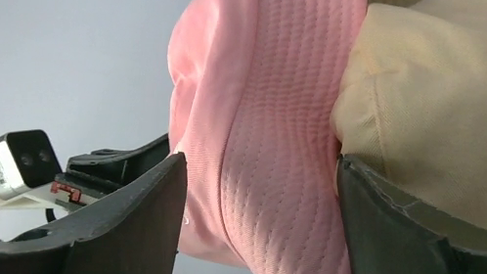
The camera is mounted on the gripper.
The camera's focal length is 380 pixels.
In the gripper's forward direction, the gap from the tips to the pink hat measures 4.8 cm.
